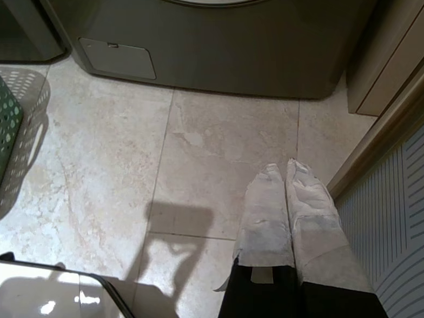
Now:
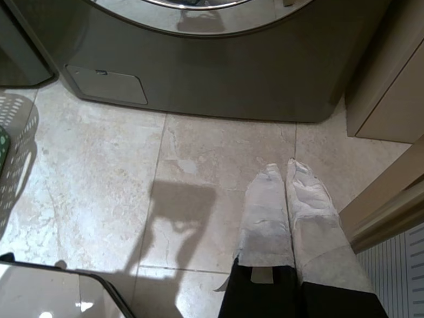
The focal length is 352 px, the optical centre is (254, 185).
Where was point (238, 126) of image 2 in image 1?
[243, 102]
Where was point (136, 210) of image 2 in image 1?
[144, 179]
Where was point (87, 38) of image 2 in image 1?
[101, 9]
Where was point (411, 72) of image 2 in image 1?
[410, 43]
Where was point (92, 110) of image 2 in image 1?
[102, 85]
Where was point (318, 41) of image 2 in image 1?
[321, 12]
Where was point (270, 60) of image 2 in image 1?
[275, 32]
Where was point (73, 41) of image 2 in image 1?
[87, 13]
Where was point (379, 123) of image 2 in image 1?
[379, 98]
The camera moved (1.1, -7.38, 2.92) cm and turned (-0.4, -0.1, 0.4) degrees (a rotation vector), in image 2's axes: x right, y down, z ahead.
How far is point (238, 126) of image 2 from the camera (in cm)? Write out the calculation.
Match in image 1: (243, 102)
Lens distortion: small
With the camera's turn undone = (243, 102) rotated by (0.4, 0.1, -0.4) degrees = (243, 99)
Parallax in y = 99 − 126 = -27 px
Pixels from centre = 99 − 185 = -86 px
Depth = (focal length × move down − pixels from centre × move ahead) / parallax = (352 × (-7.38) − (-86) × 2.92) / (-27) = (-2597.76 − (-251.12)) / (-27) = -2346.64 / (-27) = 86.9 cm
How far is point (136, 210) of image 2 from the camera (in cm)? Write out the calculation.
Match in image 1: (144, 179)
Lens distortion: small
With the camera's turn undone = (144, 179) rotated by (0.4, 0.1, -0.4) degrees = (145, 177)
Parallax in y = 177 − 210 = -33 px
Pixels from centre = 177 − 185 = -8 px
Depth = (focal length × move down − pixels from centre × move ahead) / parallax = (352 × (-7.38) − (-8) × 2.92) / (-33) = (-2597.76 − (-23.36)) / (-33) = -2574.4 / (-33) = 78.0 cm
